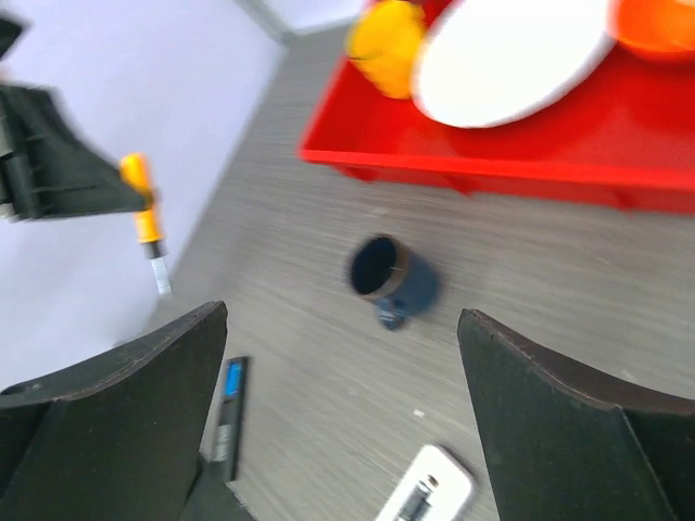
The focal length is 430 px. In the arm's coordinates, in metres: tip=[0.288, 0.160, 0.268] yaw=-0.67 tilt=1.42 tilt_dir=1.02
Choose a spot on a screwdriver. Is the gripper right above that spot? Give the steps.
Screwdriver: pixel (134, 165)
Spot straight below the gripper: (546, 412)
Error right in the picture ≈ -0.210 m
Error up in the picture ≈ 0.175 m
Picture right, in the arm's axes = (cos(yaw), sin(yaw)) = (cos(-0.67), sin(-0.67)) = (0.784, -0.621)
Picture up, in the arm's axes = (-sin(yaw), cos(yaw)) = (0.621, 0.784)
Move = error right · picture right + error up · picture up = -0.210 · (0.784, -0.621) + 0.175 · (0.621, 0.784) = (-0.056, 0.268) m
Goal = tip + move = (0.288, 0.160) + (-0.056, 0.268) = (0.232, 0.428) m
Length of the move = √((-0.056)² + 0.268²) = 0.274 m
Lined up (within 0.02 m)? 0.274 ≥ 0.02, so no
